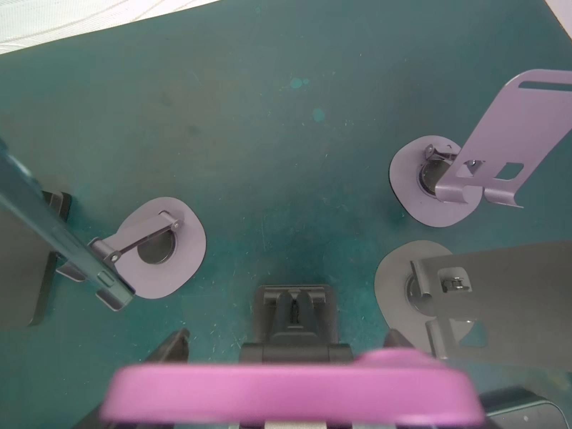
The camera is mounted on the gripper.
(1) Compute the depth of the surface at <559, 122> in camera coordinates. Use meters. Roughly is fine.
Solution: 0.14 meters
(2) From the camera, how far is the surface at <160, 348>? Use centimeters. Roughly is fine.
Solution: 8 centimeters
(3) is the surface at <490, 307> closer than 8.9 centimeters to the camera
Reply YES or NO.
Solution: NO
